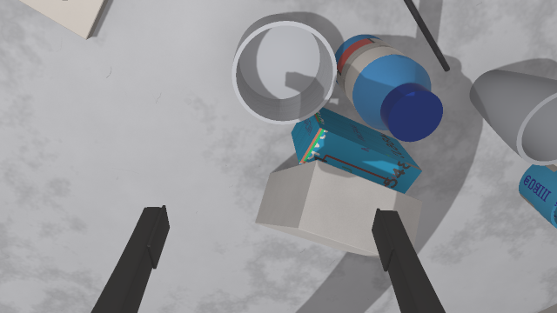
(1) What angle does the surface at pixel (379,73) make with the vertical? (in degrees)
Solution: 26 deg.
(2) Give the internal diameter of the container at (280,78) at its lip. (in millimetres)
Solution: 65 mm.
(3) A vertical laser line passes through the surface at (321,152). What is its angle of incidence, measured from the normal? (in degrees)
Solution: 0 deg.
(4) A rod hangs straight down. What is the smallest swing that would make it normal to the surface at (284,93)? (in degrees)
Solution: 1 deg.
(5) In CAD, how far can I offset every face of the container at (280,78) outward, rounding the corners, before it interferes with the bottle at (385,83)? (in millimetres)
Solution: 6 mm.
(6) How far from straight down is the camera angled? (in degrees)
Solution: 30 deg.
